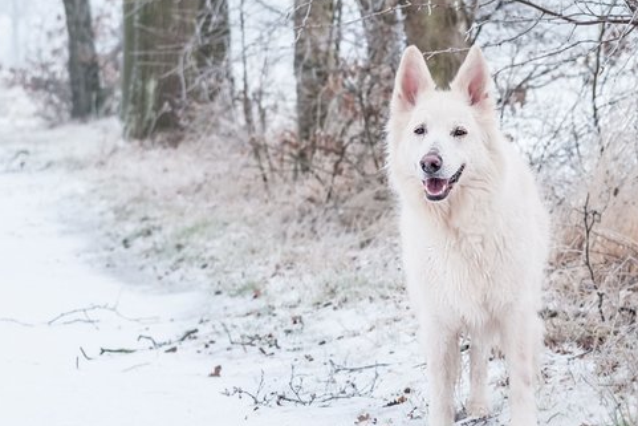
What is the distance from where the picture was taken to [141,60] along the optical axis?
51.9 feet

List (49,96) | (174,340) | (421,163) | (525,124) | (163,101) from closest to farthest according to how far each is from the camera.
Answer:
(421,163), (174,340), (525,124), (163,101), (49,96)

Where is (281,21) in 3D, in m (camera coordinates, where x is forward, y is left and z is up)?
(9.04, 0.33, 1.71)

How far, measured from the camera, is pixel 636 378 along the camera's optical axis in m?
3.97

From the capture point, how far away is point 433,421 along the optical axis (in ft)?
13.5

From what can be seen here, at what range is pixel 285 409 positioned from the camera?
4.76m

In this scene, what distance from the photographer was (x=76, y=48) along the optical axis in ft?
73.6

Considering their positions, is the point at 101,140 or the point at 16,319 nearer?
the point at 16,319

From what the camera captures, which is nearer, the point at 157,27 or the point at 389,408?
the point at 389,408

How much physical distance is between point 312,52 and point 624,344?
6.17 m

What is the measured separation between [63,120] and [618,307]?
68.0ft

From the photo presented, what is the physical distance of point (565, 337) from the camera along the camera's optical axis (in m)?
4.93

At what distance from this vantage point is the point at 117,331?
6.44 m

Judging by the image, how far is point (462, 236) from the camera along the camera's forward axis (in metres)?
4.11

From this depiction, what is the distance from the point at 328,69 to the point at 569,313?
488cm

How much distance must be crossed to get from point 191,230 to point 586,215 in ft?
16.2

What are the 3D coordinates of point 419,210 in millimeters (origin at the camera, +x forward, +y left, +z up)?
(4204, -420, 11)

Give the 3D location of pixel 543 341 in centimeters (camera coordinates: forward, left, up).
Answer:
(475, -106, -61)

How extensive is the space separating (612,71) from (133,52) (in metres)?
9.38

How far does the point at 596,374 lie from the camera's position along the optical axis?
425 centimetres

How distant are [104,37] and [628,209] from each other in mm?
21355

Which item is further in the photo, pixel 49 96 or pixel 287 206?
pixel 49 96

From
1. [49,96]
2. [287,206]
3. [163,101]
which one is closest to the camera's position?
[287,206]
